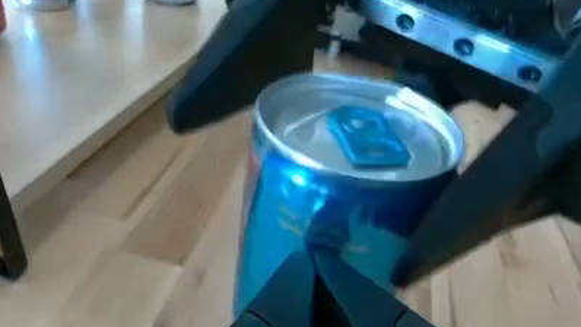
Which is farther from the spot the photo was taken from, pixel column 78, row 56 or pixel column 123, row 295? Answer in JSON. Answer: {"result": "pixel column 78, row 56"}
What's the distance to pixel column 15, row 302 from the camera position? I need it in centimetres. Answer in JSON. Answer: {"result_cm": 21.1}
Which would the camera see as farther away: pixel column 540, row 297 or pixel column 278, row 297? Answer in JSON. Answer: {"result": "pixel column 540, row 297"}
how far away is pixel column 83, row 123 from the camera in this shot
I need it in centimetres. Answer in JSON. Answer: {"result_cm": 26.7}
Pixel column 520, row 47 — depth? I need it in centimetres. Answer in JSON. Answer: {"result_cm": 13.8}
